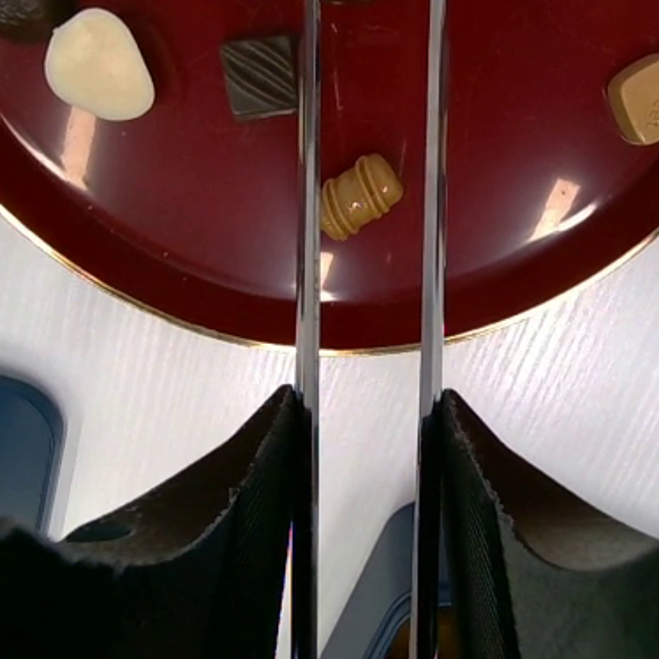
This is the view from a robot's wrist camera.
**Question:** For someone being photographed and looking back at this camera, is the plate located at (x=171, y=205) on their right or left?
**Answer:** right

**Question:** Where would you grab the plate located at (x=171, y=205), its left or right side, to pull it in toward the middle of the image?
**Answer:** right

